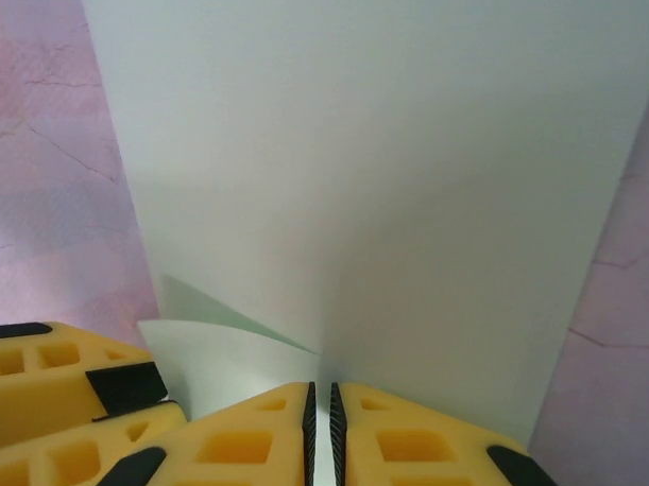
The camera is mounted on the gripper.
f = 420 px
Measured from the camera, pixel x=406, y=235 is 7.2 centimetres away.
In the depth comparison of pixel x=377, y=196 and pixel x=332, y=449, the closer one is pixel x=377, y=196.
The distance of pixel x=406, y=295 from pixel x=109, y=231 is about 10.4 centimetres.
